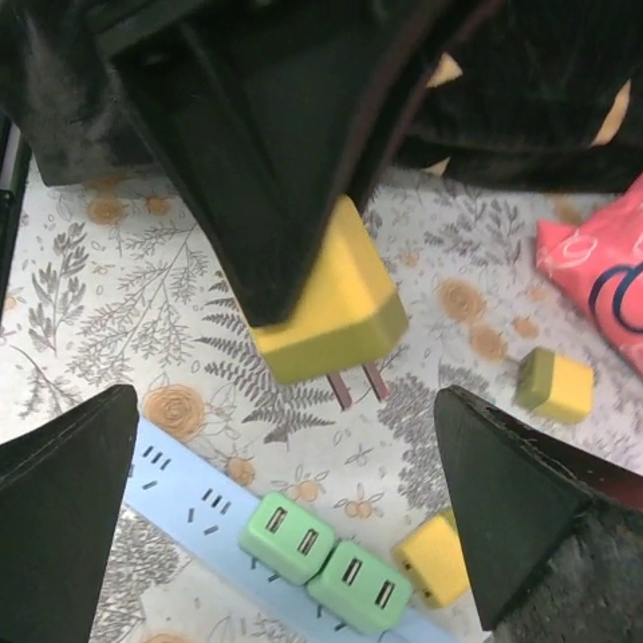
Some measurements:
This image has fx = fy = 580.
- If the arms must not cross, with one working from the image's left and the other from its right, which object goes to the right arm, the power strip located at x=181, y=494 or the teal plug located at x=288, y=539?
- The teal plug
- Which horizontal direction in the camera image points from the teal plug toward the power strip: left or right?
- Left
